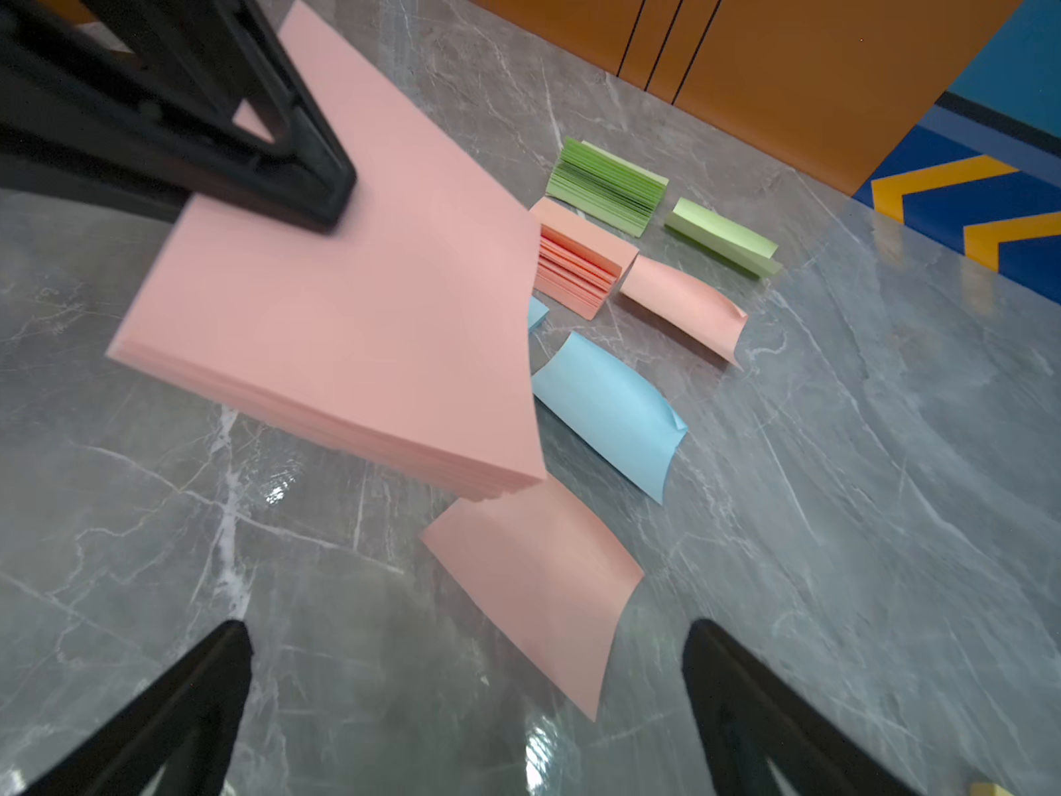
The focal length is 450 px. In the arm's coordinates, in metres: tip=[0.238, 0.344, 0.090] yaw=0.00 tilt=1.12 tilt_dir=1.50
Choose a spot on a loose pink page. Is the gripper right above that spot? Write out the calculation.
Loose pink page: pixel (534, 586)
Going straight down, the gripper lands at: (441, 684)
Offset right in the image ≈ 0.036 m
Offset up in the image ≈ 0.032 m
Image right, in the arm's axes = (cos(yaw), sin(yaw)) = (cos(0.00), sin(0.00)) = (1.000, 0.000)
Image up, in the arm's axes = (-sin(yaw), cos(yaw)) = (0.000, 1.000)
Move = offset right × image right + offset up × image up = 0.036 × (1.000, 0.000) + 0.032 × (0.000, 1.000) = (0.036, 0.032) m
New position = tip + move = (0.238, 0.344) + (0.036, 0.032) = (0.274, 0.376) m
Distance to move = √(0.036² + 0.032²) = 0.048 m
Lined up (within 0.02 m)? 0.048 ≥ 0.02, so no
